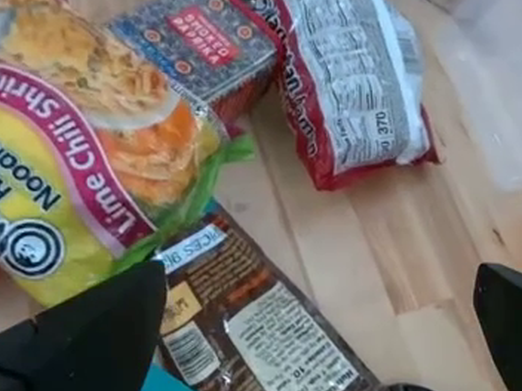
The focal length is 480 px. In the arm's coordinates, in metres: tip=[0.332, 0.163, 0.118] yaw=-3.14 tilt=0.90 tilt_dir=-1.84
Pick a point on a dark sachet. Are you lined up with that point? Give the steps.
Dark sachet: at (246, 338)
Where the gripper would land if lowered vertically: (212, 367)
Gap right in the picture ~ 0.015 m
Gap up in the picture ~ 0.014 m
Picture right, in the arm's axes = (cos(yaw), sin(yaw)) = (cos(-3.14), sin(-3.14)) = (-1.000, -0.002)
Picture up, in the arm's axes = (-sin(yaw), cos(yaw)) = (0.002, -1.000)
Move = gap right * picture right + gap up * picture up = 0.015 * (-1.000, -0.002) + 0.014 * (0.002, -1.000) = (-0.015, -0.014) m
Goal = tip + move = (0.332, 0.163) + (-0.015, -0.014) = (0.317, 0.149) m
Distance to move = sqrt((-0.015)**2 + (-0.014)**2) = 0.021 m
Lined up (within 0.02 m)? 0.021 >= 0.02, so no
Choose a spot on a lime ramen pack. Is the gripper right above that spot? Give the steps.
Lime ramen pack: at (40, 153)
Where the gripper would land if lowered vertically: (212, 367)
Gap right in the picture ~ -0.082 m
Gap up in the picture ~ 0.070 m
Picture right, in the arm's axes = (cos(yaw), sin(yaw)) = (cos(-3.14), sin(-3.14)) = (-1.000, -0.002)
Picture up, in the arm's axes = (-sin(yaw), cos(yaw)) = (0.002, -1.000)
Move = gap right * picture right + gap up * picture up = -0.082 * (-1.000, -0.002) + 0.070 * (0.002, -1.000) = (0.082, -0.070) m
Goal = tip + move = (0.332, 0.163) + (0.082, -0.070) = (0.414, 0.093) m
Distance to move = sqrt(0.082**2 + (-0.070)**2) = 0.108 m
Lined up (within 0.02 m)? 0.108 >= 0.02, so no
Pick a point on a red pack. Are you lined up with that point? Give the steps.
Red pack: at (344, 64)
Where the gripper would land if lowered vertically: (212, 367)
Gap right in the picture ~ 0.054 m
Gap up in the picture ~ 0.156 m
Picture right, in the arm's axes = (cos(yaw), sin(yaw)) = (cos(-3.14), sin(-3.14)) = (-1.000, -0.002)
Picture up, in the arm's axes = (-sin(yaw), cos(yaw)) = (0.002, -1.000)
Move = gap right * picture right + gap up * picture up = 0.054 * (-1.000, -0.002) + 0.156 * (0.002, -1.000) = (-0.054, -0.156) m
Goal = tip + move = (0.332, 0.163) + (-0.054, -0.156) = (0.278, 0.007) m
Distance to move = sqrt((-0.054)**2 + (-0.156)**2) = 0.165 m
Lined up (within 0.02 m)? 0.165 >= 0.02, so no
